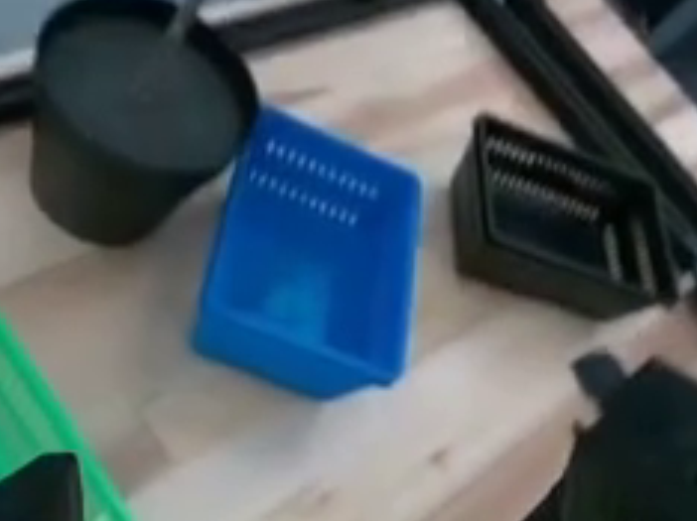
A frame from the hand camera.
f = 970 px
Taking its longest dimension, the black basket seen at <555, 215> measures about 173 millimeters.
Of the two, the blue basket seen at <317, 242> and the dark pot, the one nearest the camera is the dark pot.
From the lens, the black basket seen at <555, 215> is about 707 millimeters away.
